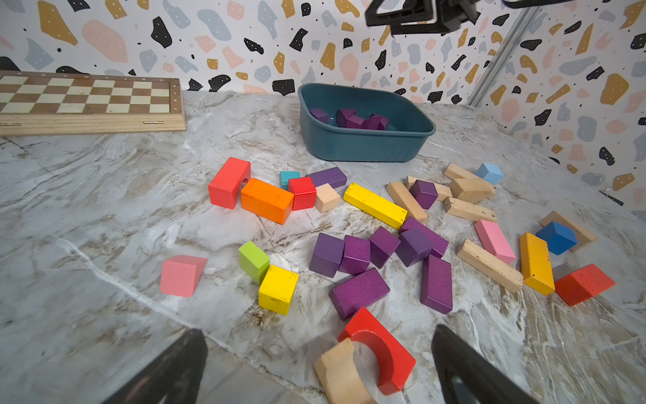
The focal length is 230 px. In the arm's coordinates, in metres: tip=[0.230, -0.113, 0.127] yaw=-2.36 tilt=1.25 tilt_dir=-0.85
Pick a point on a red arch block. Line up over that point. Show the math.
Red arch block: at (364, 330)
Where the gripper would land: (290, 388)
Error right in the picture ≈ 0.056 m
Error up in the picture ≈ 0.034 m
Picture right, in the arm's axes = (cos(yaw), sin(yaw)) = (cos(-2.36), sin(-2.36)) = (-0.710, -0.704)
Picture up, in the arm's axes = (-sin(yaw), cos(yaw)) = (0.704, -0.710)
Move = error right * picture right + error up * picture up = 0.056 * (-0.710, -0.704) + 0.034 * (0.704, -0.710) = (-0.016, -0.064) m
New position = tip + move = (0.230, -0.113) + (-0.016, -0.064) = (0.214, -0.177) m
Distance to move = sqrt((-0.016)^2 + (-0.064)^2) = 0.066 m
Lined up already (within 0.02 m)? 0.066 >= 0.02, so no
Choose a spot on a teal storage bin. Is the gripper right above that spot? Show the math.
Teal storage bin: at (335, 143)
Where the gripper would land: (290, 388)
Error right in the picture ≈ 0.041 m
Error up in the picture ≈ 0.293 m
Picture right, in the arm's axes = (cos(yaw), sin(yaw)) = (cos(-2.36), sin(-2.36)) = (-0.710, -0.704)
Picture up, in the arm's axes = (-sin(yaw), cos(yaw)) = (0.704, -0.710)
Move = error right * picture right + error up * picture up = 0.041 * (-0.710, -0.704) + 0.293 * (0.704, -0.710) = (0.177, -0.237) m
New position = tip + move = (0.230, -0.113) + (0.177, -0.237) = (0.407, -0.350) m
Distance to move = sqrt(0.177^2 + (-0.237)^2) = 0.296 m
Lined up (within 0.02 m)? 0.296 >= 0.02, so no
